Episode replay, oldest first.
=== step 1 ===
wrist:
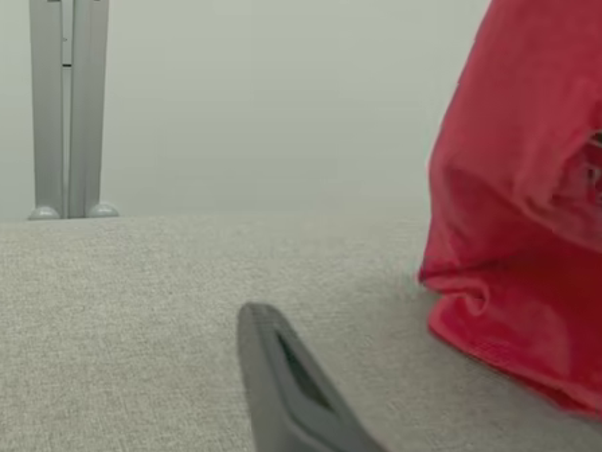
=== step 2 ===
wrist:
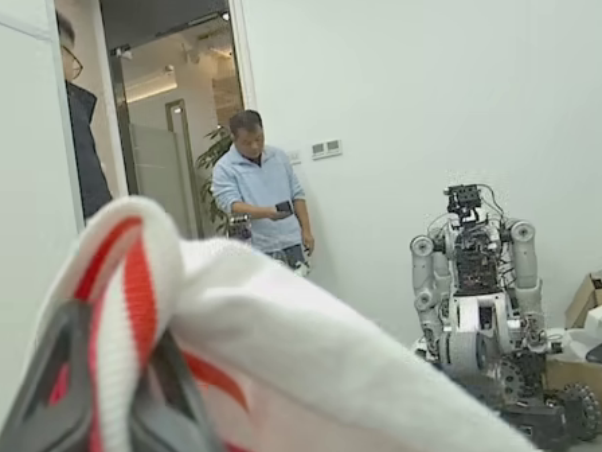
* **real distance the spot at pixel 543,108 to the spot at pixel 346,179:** 38.1 in
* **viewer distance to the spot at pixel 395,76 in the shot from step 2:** 154.4 in
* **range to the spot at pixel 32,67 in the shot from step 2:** 36.9 in
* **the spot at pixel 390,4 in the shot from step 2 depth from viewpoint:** 154.9 in
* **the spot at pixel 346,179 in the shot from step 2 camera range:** 157.5 in
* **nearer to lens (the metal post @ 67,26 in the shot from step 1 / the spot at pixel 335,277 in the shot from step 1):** the spot at pixel 335,277 in the shot from step 1
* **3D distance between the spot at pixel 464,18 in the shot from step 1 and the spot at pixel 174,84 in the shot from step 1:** 13.7 in
